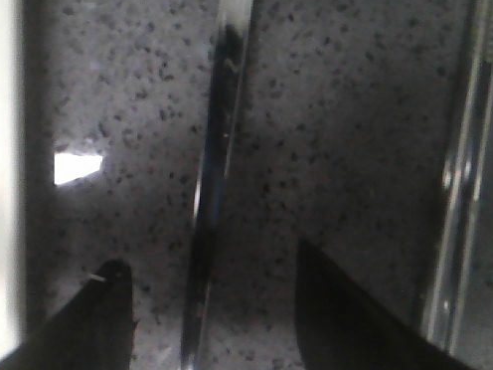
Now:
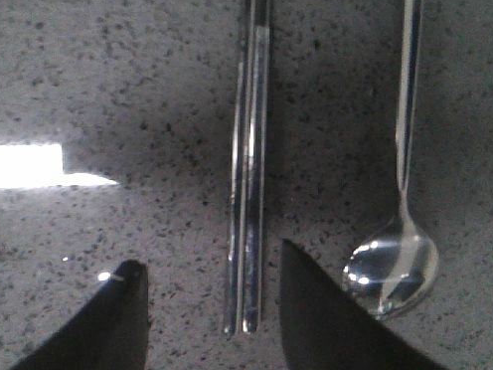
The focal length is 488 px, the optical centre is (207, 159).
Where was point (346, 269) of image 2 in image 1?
out of view
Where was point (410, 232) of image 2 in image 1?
out of view
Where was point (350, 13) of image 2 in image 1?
out of view
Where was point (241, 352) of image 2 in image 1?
out of view
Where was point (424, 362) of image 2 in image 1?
on the gripper
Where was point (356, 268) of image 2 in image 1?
out of view
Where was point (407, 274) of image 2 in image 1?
out of view
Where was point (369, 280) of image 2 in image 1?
out of view
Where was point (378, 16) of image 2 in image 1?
out of view
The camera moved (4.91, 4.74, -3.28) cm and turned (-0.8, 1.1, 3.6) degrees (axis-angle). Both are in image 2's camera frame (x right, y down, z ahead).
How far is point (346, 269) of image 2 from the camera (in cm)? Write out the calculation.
Same point in image 1: out of view, so can't triangulate
Estimated depth ≈ 18.8 cm
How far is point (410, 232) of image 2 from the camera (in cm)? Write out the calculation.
Same point in image 1: out of view, so can't triangulate
Estimated depth ≈ 18.5 cm
